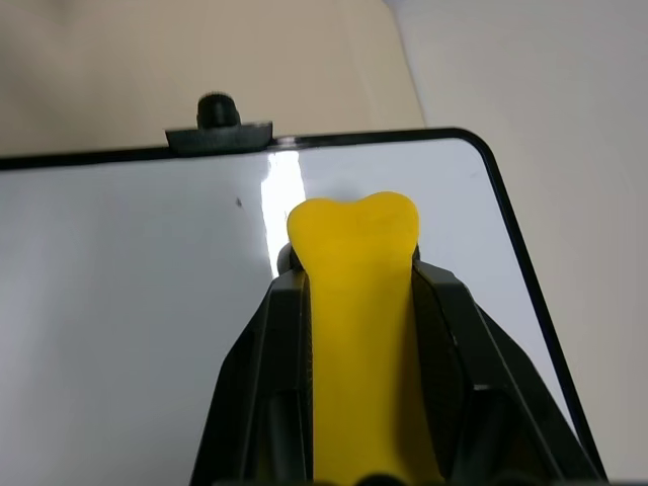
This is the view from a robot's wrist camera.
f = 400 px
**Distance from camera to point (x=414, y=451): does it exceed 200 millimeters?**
No.

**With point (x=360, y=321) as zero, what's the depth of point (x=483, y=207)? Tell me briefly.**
Roughly 35 millimeters farther from the camera.

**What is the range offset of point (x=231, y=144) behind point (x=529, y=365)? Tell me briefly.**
46 millimeters behind.

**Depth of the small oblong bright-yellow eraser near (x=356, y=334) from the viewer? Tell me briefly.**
Roughly 89 millimeters from the viewpoint.

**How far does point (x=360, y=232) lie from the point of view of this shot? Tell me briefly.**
98 millimeters from the camera.

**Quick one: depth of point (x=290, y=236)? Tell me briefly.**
Somewhere near 100 millimeters.

